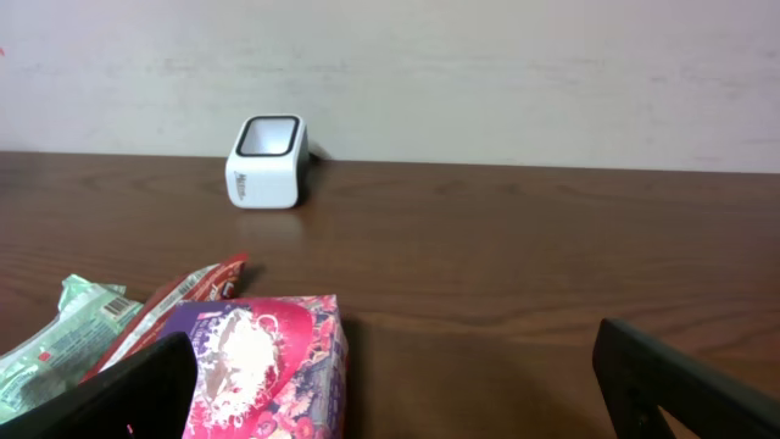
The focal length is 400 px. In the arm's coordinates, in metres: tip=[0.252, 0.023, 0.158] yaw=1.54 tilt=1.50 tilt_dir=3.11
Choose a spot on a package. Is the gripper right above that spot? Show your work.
Package: pixel (269, 343)
Spot straight below the gripper: below the picture
Offset right in the picture: about -0.073 m
Offset up in the picture: about 0.107 m
Picture right, in the arm's axes = (cos(yaw), sin(yaw)) = (cos(1.54), sin(1.54)) = (0.031, 1.000)
Picture up, in the arm's axes = (-sin(yaw), cos(yaw)) = (-1.000, 0.031)
Move = offset right * picture right + offset up * picture up = -0.073 * (0.031, 1.000) + 0.107 * (-1.000, 0.031) = (-0.109, -0.070) m
New position = tip + move = (0.252, 0.023) + (-0.109, -0.070) = (0.143, -0.047) m
Distance to move = sqrt((-0.109)^2 + (-0.070)^2) = 0.130 m
Lined up (within 0.02 m)? 0.130 >= 0.02, so no
